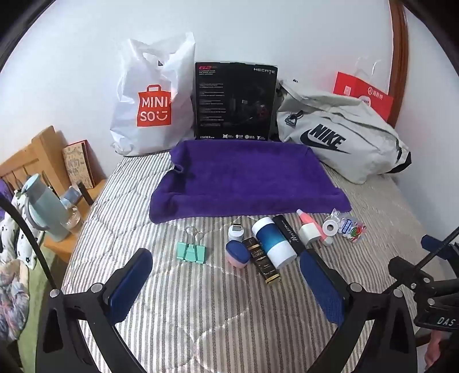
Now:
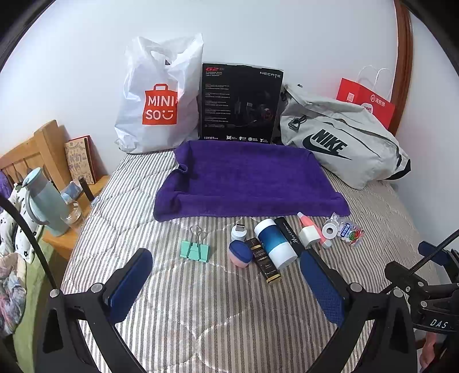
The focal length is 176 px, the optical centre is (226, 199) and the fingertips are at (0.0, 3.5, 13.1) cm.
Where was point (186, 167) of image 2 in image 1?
[181, 168]
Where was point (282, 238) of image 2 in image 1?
[281, 236]
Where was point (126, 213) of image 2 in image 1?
[123, 216]
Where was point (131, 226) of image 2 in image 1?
[128, 229]
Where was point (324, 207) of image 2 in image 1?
[324, 203]
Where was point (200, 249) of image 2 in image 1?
[196, 250]
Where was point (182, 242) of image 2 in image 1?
[178, 243]
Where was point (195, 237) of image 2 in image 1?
[192, 238]
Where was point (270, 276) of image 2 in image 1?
[269, 276]
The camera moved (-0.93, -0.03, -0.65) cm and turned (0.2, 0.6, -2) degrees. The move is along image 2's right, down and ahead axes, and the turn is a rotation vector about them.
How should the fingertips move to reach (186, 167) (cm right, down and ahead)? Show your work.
In image 1: (181, 168)
Lens distortion: small
Without the rotation = (181, 168) rotated by (-0.2, -0.6, 2) degrees = (180, 167)
Disparity in x = 180 - 186 = -6 px, too small to triangulate
Depth by eye ≈ 34.5 cm
Right of the camera ≈ -8.2 cm
Down from the camera ≈ -6.3 cm
From the fingertips = (right, down, depth) - fingertips = (-8.2, -6.3, 34.5) - (0.0, 3.5, 13.1) = (-8.2, -9.8, 21.4) cm
Is that point where the fingertips would close? no
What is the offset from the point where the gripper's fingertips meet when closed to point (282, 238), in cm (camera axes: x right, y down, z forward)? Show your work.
In image 1: (281, 236)
Lens distortion: small
Without the rotation = (281, 236) rotated by (-0.2, -0.6, 2) degrees = (278, 238)
Disparity in x = 278 - 282 = -4 px, too small to triangulate
Depth by eye ≈ 24.5 cm
Right of the camera ≈ 8.2 cm
Down from the camera ≈ 5.7 cm
From the fingertips = (right, down, depth) - fingertips = (8.2, 5.7, 24.5) - (0.0, 3.5, 13.1) = (8.2, 2.2, 11.4) cm
Is that point where the fingertips would close? no
